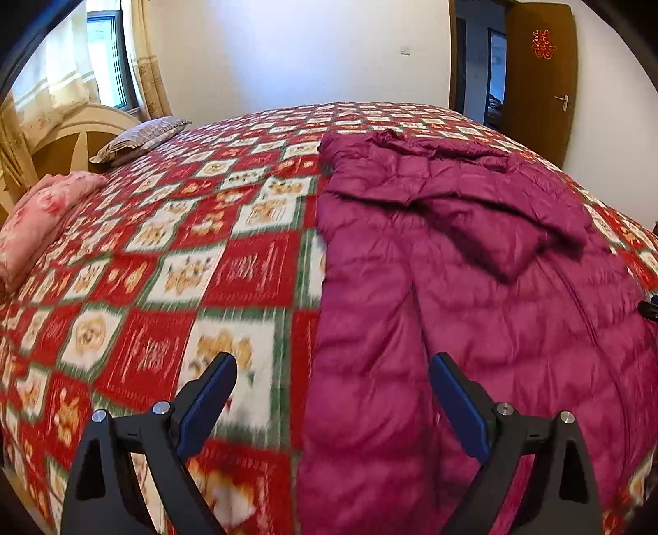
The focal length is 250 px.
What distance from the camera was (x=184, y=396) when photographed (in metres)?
0.071

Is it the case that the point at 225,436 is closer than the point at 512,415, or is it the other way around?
the point at 512,415

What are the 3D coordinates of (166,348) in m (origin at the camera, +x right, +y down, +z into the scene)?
(-0.130, 0.052, 0.164)

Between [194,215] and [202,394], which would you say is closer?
[202,394]

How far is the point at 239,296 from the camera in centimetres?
19.9

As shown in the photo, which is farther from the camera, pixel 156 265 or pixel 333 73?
pixel 333 73

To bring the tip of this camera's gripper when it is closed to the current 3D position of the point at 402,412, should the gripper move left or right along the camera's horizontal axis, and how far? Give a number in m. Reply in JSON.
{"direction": "right", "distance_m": 0.036}

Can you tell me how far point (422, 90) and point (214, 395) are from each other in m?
2.540

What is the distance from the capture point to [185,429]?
0.190 feet

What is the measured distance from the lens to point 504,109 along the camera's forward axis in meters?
1.787

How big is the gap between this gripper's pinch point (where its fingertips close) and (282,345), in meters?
0.048

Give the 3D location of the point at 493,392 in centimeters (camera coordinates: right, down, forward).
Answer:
(9.0, 6.1, 10.9)

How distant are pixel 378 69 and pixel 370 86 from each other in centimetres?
18.5

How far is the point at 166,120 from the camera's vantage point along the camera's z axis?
104.8 centimetres

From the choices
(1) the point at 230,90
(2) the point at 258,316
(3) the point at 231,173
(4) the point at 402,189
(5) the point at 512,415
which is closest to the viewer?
(5) the point at 512,415

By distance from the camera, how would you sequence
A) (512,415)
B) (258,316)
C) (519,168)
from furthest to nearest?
(519,168)
(258,316)
(512,415)

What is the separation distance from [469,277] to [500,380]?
0.257 ft

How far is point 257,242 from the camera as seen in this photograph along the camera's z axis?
0.249 meters

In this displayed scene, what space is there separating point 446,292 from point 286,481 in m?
0.151

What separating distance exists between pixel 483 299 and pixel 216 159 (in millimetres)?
590

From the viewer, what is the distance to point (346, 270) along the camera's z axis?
0.566 ft

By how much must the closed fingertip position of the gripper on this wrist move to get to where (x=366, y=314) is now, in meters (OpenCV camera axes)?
(0.021, -0.017, 0.016)

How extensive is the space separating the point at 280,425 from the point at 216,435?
1.64 inches

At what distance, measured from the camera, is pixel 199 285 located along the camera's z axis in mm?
212

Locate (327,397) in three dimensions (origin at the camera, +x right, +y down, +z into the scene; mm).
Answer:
(-2, 57, 117)

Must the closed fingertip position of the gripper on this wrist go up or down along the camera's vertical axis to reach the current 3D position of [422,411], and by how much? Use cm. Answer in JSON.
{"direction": "down", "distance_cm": 3.1}

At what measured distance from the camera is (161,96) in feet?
3.792
